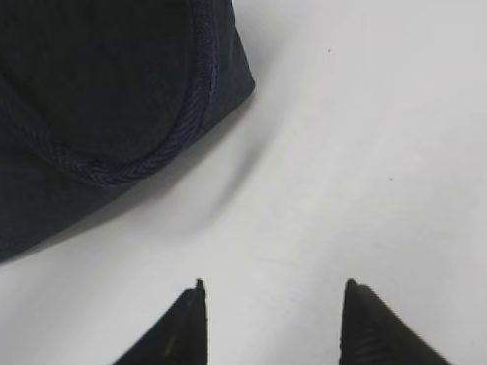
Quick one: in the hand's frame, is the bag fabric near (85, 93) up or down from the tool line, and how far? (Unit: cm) 3.5 up
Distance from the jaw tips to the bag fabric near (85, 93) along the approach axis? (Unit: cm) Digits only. 12.1
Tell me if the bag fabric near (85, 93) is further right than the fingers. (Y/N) N
